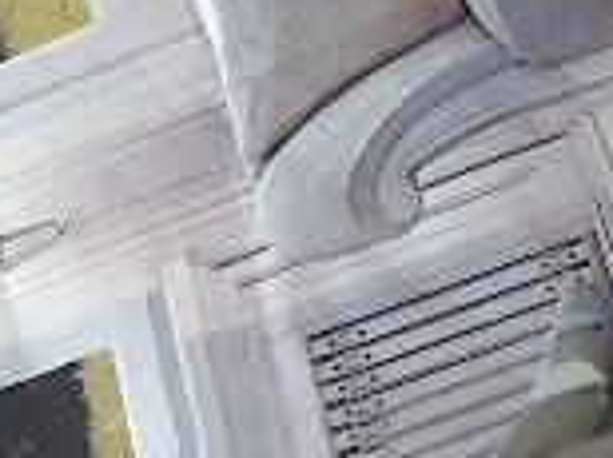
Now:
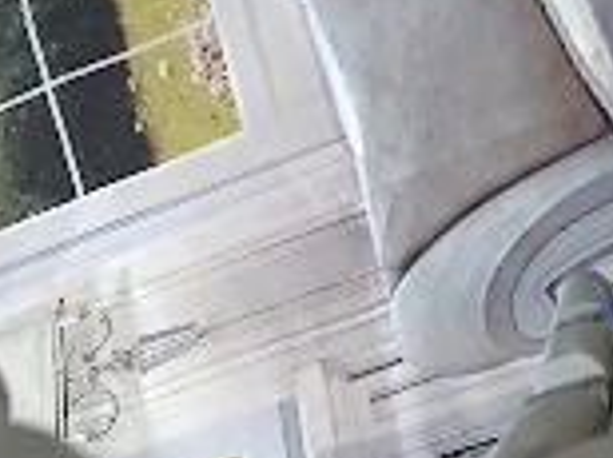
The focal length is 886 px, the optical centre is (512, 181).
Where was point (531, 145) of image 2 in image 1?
[390, 32]
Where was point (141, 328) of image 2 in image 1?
[1, 226]
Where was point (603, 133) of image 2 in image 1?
[460, 18]
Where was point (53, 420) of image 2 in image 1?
out of view
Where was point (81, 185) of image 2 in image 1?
out of view
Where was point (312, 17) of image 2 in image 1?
out of view
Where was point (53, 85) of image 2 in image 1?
out of view
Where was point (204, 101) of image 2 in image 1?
out of view
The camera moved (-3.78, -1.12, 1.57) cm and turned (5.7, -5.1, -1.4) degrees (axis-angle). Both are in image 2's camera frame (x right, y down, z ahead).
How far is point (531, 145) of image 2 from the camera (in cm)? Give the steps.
Match in image 1: (390, 32)
Lens distortion: small, but non-square pixels can throw off triangulation
Depth by eye ≈ 55.3 cm
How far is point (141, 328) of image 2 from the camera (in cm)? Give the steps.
Match in image 1: (1, 226)
Lens distortion: small, but non-square pixels can throw off triangulation
Depth by eye ≈ 59.1 cm
